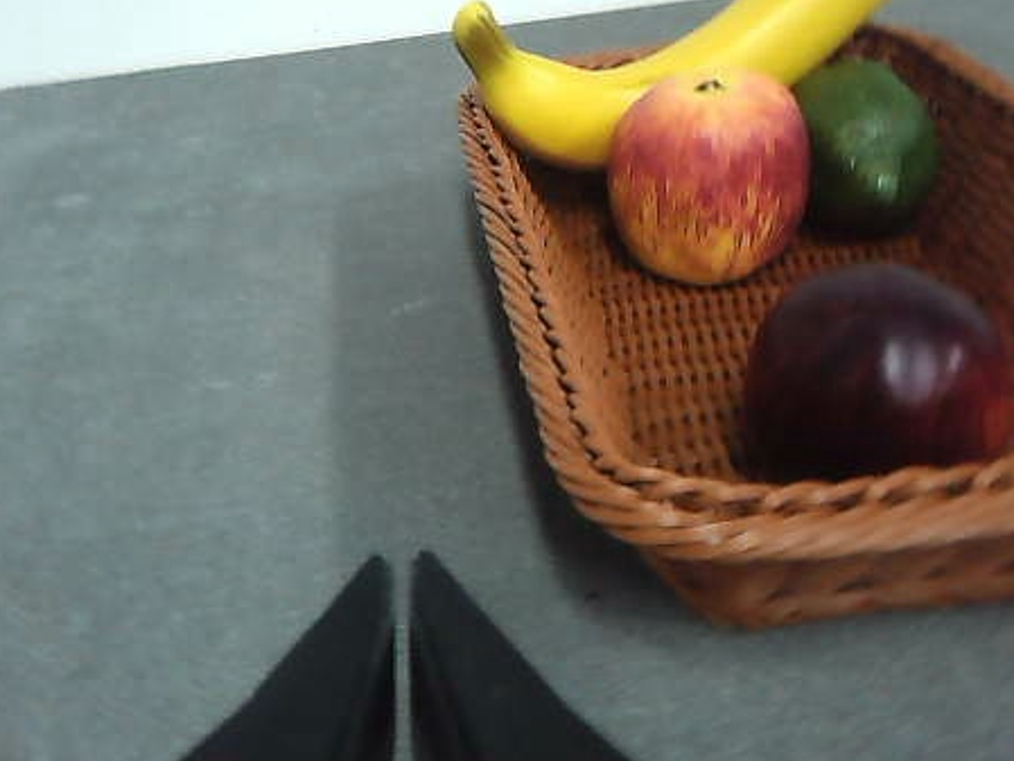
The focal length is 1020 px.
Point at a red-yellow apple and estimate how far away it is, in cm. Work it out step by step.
Location: (707, 175)
Edge pixels: (707, 75), (707, 283)
Size in pixels = 283 - 75 = 208 px
Real size: about 7.2 cm
Depth = focal length * real size / size in pixels = 1020 * 7.2 / 208 = 35.3 cm
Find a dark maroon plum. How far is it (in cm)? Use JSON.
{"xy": [877, 371], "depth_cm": 24.5}
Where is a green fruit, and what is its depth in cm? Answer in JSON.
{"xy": [866, 138], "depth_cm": 36.4}
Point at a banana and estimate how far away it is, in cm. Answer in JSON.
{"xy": [726, 28], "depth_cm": 40.6}
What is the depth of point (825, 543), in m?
0.202
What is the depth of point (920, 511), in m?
0.203
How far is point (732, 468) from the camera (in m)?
0.297
